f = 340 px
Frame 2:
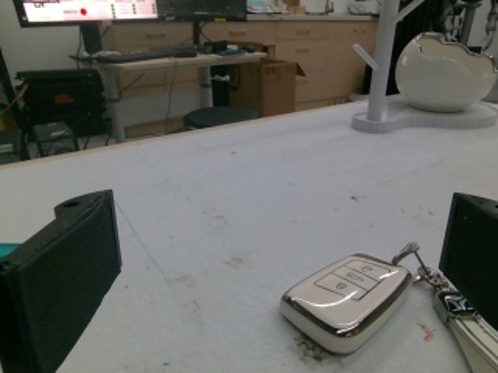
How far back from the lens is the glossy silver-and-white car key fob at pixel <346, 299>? 0.160 m
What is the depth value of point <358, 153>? 0.386 m
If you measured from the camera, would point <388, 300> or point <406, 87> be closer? point <388, 300>
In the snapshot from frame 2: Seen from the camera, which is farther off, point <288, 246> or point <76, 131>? point <76, 131>
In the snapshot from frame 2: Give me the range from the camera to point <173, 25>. 2.300 m
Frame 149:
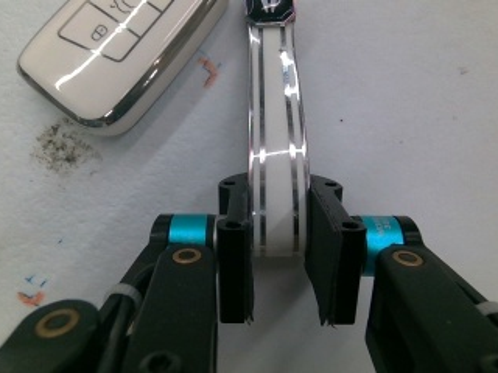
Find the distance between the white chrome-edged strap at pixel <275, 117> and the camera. 0.093 m
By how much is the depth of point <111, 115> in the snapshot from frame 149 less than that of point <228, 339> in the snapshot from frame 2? 0.056 m
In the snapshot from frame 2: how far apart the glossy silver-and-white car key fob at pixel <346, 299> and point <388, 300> 0.021 m
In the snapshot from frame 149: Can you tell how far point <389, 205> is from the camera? 0.115 m
